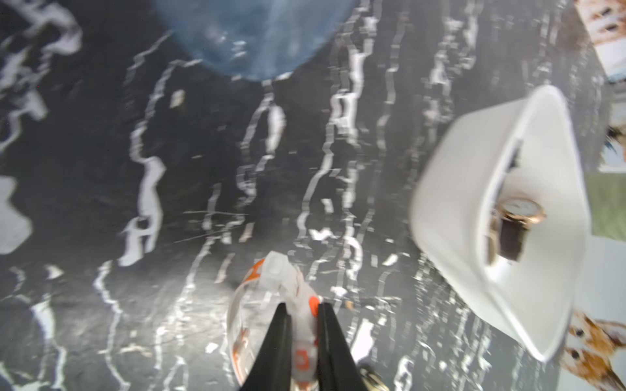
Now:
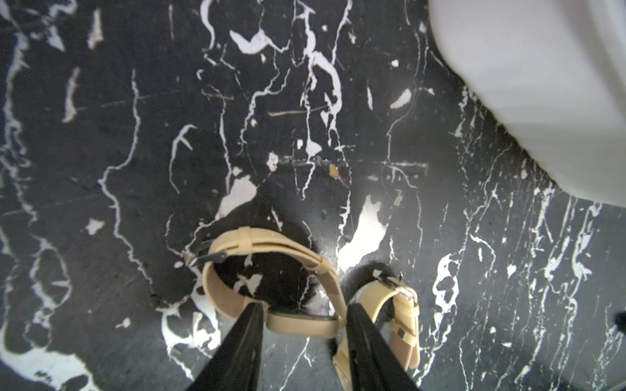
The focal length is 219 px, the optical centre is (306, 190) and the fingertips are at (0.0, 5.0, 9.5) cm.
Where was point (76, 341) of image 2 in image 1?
out of view
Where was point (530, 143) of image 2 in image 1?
[451, 282]
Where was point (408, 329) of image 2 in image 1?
out of view
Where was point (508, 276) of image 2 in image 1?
[441, 370]
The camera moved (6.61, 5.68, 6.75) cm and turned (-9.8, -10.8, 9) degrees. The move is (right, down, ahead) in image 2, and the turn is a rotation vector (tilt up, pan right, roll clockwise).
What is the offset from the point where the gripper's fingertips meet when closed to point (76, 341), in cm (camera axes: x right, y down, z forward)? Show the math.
Same point in image 1: out of view, so can't triangulate
Estimated depth ≈ 8.9 cm
Right of the camera ≈ -9.4 cm
Down from the camera ≈ 5.8 cm
Offset = (right, down, depth) - fingertips = (-9.4, 5.8, 8.9) - (0.0, 5.0, 9.5) = (-9.4, 0.8, -0.6) cm
Between the fingers? no
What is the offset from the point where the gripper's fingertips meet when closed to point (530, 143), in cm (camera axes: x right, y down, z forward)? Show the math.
Same point in image 1: (451, 282)
Lens distortion: small, but non-square pixels can throw off triangulation
Estimated depth ≈ 13.6 cm
Right of the camera ≈ 14.0 cm
Down from the camera ≈ -2.7 cm
Offset = (right, down, depth) - fingertips = (14.0, -2.7, 13.6) - (0.0, 5.0, 9.5) = (14.0, -7.7, 4.1) cm
Between the fingers? no
